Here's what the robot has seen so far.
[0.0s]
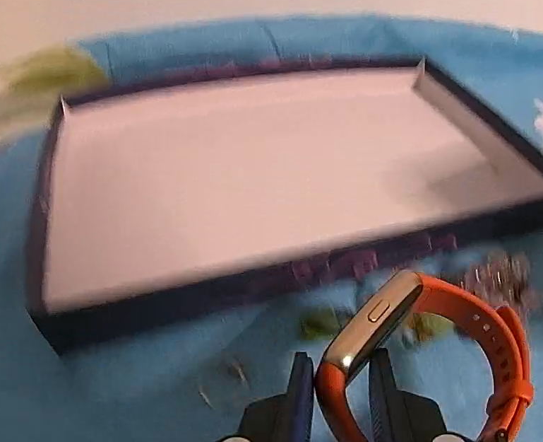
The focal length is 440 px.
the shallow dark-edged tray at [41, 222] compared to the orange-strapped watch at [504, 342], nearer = the orange-strapped watch
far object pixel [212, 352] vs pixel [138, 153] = pixel [138, 153]
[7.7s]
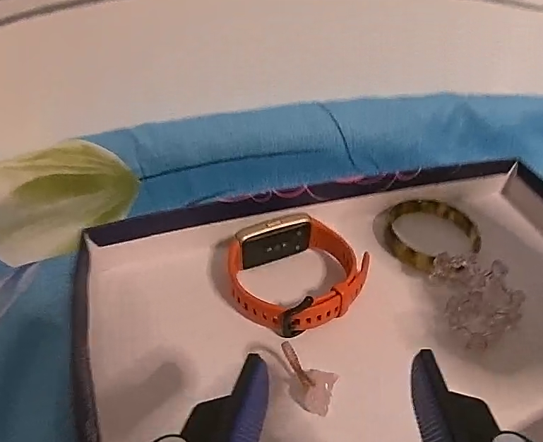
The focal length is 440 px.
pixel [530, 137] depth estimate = 0.36 m
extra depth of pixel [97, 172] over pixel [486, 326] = 0.08 m
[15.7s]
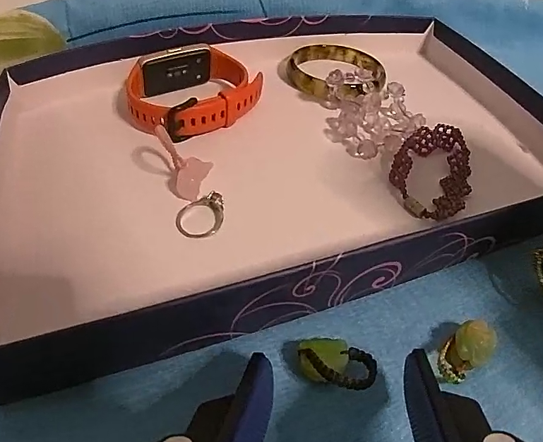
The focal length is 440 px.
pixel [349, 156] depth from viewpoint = 0.20 m
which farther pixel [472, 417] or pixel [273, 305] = pixel [273, 305]
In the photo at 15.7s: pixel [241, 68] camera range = 0.23 m
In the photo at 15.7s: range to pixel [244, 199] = 0.18 m
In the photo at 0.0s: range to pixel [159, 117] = 0.30 m
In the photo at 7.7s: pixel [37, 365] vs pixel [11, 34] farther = pixel [11, 34]
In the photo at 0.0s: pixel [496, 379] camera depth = 0.12 m
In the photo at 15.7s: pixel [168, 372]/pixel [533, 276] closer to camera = pixel [168, 372]
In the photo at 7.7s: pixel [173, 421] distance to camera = 0.17 m
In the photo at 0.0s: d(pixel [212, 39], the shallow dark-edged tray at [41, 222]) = 0.23 m
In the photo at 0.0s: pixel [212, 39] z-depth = 0.35 m
